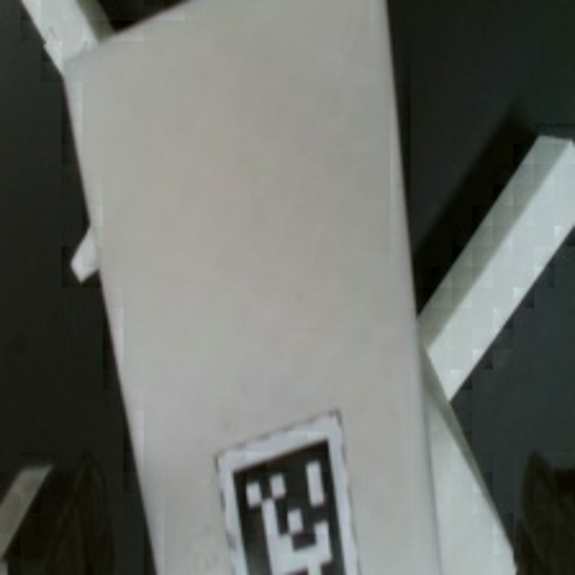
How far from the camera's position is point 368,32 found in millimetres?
70

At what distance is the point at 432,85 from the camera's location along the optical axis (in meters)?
0.23

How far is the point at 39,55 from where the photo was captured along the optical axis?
0.752 feet

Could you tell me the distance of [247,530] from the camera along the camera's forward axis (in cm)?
8.3

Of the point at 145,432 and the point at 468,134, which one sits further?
the point at 468,134

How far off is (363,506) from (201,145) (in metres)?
0.05

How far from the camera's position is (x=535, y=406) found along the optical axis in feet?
0.82

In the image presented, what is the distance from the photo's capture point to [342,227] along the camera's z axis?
0.244 feet

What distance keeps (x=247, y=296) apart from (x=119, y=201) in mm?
26

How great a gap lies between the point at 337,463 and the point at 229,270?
0.03m

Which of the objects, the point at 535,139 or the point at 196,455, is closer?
the point at 196,455

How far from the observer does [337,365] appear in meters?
0.08

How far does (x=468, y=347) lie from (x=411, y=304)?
0.16 meters

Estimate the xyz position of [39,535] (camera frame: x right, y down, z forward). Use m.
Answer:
(-0.040, 0.022, 0.064)

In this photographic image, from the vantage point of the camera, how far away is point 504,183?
0.23 meters

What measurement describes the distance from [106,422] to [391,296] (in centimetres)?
23.7

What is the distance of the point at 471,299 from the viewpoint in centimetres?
21.1

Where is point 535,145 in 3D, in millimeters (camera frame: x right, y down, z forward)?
(135, -43, 226)

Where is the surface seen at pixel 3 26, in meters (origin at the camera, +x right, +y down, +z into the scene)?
(-0.162, -0.081, 0.228)

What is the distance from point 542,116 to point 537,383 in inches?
3.52
